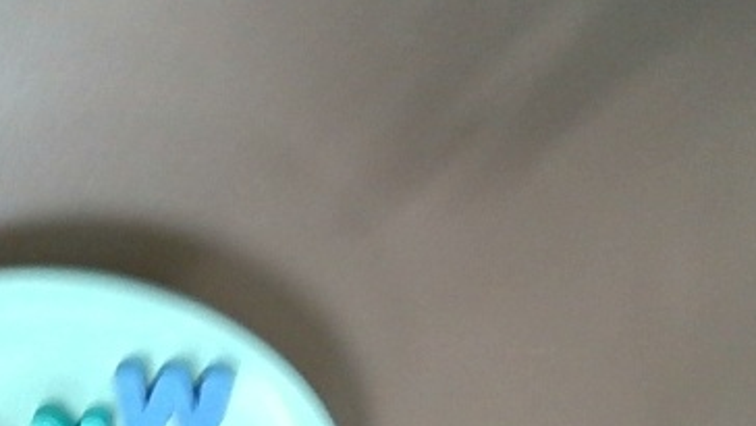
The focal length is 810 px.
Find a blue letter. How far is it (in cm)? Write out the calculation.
Location: (198, 402)
Endpoints: (120, 402), (225, 407)
Span in pixels = sqrt((225 - 120)^2 + (407 - 402)^2) = 105 px
Physical span ≈ 3.6 cm
Distance = focal length * physical span / span in pixels = 810 * 3.6 / 105 = 27.8 cm
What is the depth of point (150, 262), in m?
0.264
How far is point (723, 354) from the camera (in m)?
0.305
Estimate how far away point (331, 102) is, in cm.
24.5
